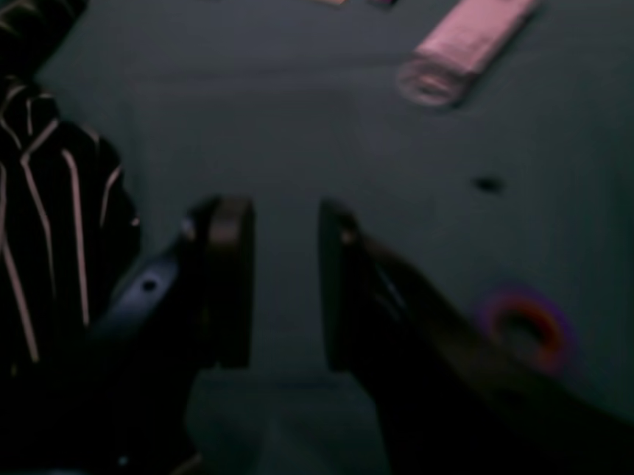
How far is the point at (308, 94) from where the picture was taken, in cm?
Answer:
32.5cm
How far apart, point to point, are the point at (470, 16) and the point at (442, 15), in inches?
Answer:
1.1in
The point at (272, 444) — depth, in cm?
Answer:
22.4cm
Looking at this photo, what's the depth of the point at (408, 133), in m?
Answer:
0.310m
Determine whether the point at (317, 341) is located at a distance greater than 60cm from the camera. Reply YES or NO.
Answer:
NO
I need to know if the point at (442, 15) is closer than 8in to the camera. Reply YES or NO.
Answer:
NO
